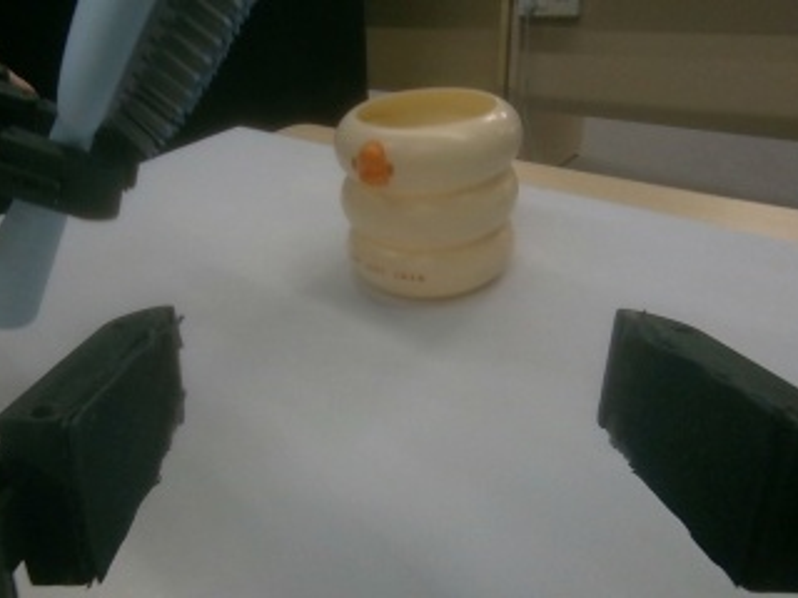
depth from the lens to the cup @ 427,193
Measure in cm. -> around 28.3 cm
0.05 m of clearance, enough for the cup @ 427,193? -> no
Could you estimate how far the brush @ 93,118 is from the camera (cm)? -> around 17.9 cm
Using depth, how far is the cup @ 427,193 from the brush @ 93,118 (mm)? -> around 164 mm
